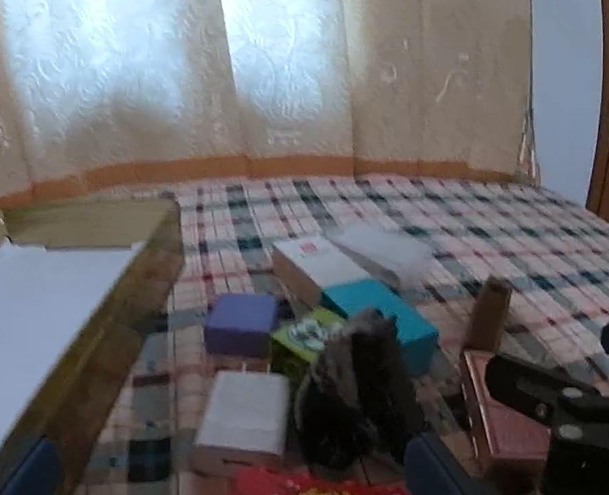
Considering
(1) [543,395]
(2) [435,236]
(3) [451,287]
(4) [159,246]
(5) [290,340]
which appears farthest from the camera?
(2) [435,236]

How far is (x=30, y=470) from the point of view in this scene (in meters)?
0.067

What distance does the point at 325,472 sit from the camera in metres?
0.160

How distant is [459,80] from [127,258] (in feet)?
1.648

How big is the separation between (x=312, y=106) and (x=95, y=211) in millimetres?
306

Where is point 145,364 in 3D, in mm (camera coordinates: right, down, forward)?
(-89, 65, 215)

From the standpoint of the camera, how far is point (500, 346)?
0.813 feet

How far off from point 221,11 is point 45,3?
0.684 ft

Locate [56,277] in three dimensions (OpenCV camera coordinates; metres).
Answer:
(-0.198, 0.018, 0.291)

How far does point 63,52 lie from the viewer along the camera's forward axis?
0.402m

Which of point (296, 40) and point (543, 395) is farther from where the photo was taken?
point (296, 40)

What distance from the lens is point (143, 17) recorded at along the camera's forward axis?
1.366 ft

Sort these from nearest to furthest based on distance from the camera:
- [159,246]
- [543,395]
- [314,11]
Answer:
1. [543,395]
2. [159,246]
3. [314,11]

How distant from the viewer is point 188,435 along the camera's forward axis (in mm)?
168

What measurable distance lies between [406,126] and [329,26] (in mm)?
177

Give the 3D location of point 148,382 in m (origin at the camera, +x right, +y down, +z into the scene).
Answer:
(-0.082, 0.071, 0.201)

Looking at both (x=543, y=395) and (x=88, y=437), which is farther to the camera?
(x=88, y=437)

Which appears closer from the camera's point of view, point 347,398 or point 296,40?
point 347,398

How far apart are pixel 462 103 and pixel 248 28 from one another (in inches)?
12.45

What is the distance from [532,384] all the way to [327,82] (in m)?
0.455

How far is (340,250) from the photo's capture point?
0.324 metres

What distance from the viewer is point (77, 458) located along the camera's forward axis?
0.141 metres

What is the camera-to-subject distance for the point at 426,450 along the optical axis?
3.67 inches
